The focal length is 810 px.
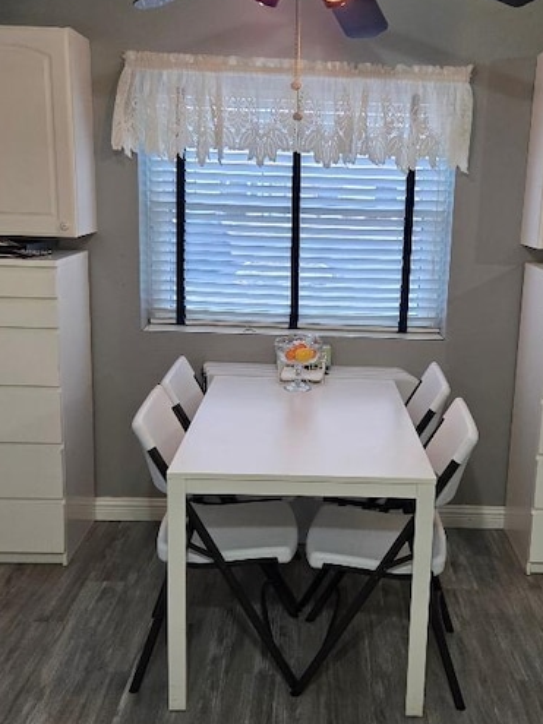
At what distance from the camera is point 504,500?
376cm

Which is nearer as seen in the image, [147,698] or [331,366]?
[147,698]

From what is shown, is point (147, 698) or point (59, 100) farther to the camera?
point (59, 100)

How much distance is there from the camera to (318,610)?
9.64 ft

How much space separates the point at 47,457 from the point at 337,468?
58.1 inches

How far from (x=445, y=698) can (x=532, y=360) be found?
4.87 ft

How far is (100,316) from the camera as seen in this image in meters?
3.68

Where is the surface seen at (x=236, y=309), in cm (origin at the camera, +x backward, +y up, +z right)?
(-376, 24, -16)

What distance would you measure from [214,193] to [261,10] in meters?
0.78

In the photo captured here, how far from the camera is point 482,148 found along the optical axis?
3.46 metres

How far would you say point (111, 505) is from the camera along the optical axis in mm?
3852

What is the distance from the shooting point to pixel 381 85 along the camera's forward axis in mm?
3377

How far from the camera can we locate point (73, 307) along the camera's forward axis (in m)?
3.42

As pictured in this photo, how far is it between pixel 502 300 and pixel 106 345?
180cm

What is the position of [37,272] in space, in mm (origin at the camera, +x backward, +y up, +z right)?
(-3161, 340, -890)

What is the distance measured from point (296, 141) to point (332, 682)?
2154mm

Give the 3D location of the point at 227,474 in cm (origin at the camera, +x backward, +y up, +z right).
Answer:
(-229, -32, -12)

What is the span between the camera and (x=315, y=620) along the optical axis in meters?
2.96

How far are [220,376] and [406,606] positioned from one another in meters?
1.19

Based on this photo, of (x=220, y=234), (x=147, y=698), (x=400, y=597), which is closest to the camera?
(x=147, y=698)

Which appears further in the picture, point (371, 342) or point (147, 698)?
point (371, 342)

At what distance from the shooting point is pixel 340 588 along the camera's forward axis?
312 centimetres

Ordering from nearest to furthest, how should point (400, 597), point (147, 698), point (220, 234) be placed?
point (147, 698), point (400, 597), point (220, 234)
